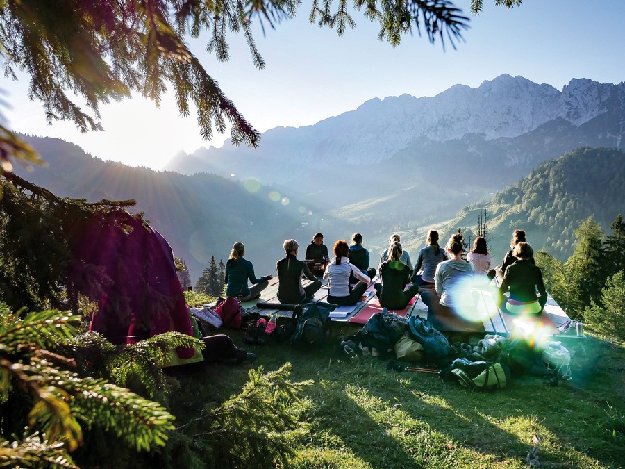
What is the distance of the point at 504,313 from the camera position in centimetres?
747

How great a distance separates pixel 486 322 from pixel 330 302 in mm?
3274

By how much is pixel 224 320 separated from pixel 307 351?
2.15 meters

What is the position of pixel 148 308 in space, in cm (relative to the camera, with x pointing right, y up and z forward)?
(-95, -44, 223)

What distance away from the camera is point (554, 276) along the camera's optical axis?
33.0 metres

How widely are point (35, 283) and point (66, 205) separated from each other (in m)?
0.46

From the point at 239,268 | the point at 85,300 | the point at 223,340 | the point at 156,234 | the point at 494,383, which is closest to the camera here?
the point at 85,300

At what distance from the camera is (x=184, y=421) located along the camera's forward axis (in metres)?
2.97

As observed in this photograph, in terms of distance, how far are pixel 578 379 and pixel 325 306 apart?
4.53 metres

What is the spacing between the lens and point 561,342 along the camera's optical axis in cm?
614

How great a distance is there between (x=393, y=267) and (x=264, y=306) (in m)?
3.13

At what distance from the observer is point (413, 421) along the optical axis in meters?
4.41

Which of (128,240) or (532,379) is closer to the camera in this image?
(128,240)

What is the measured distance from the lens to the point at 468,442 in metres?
3.96

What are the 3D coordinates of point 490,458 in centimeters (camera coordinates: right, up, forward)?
(182, -228, 368)

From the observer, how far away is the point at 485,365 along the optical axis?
5.28 metres

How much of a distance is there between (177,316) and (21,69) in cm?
233

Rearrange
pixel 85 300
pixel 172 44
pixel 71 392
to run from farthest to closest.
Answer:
pixel 85 300 → pixel 172 44 → pixel 71 392

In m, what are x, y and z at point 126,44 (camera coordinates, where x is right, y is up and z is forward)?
(-1.28, 1.32, 2.65)

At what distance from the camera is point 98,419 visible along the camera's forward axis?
738 mm

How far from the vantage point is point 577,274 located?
31639mm

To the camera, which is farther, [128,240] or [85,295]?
[128,240]
